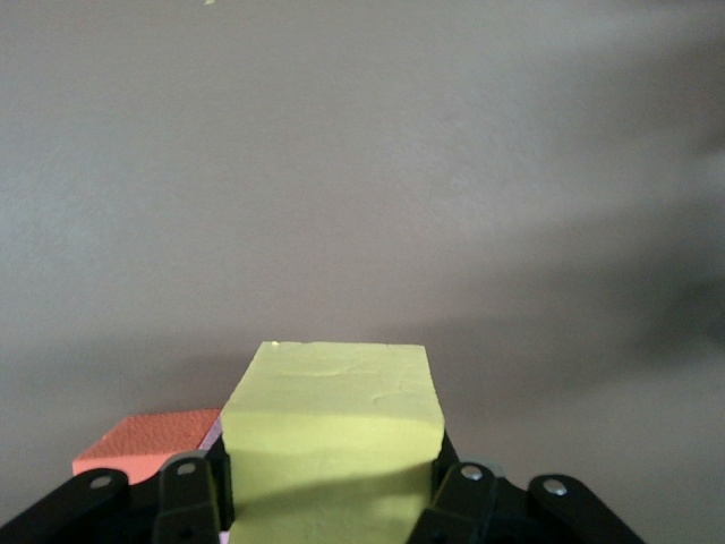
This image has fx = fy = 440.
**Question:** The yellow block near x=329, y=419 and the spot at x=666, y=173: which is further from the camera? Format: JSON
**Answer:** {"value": "spot at x=666, y=173"}

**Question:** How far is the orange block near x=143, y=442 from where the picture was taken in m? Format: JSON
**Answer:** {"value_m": 0.225}

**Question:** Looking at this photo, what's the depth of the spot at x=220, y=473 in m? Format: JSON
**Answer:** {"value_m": 0.119}

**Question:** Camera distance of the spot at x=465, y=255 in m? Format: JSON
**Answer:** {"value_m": 0.279}

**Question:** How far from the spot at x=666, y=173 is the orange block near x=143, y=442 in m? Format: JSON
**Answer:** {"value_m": 0.353}

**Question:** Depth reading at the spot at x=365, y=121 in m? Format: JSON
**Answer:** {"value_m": 0.268}

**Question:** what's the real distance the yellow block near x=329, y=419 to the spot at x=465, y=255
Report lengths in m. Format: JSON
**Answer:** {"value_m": 0.179}

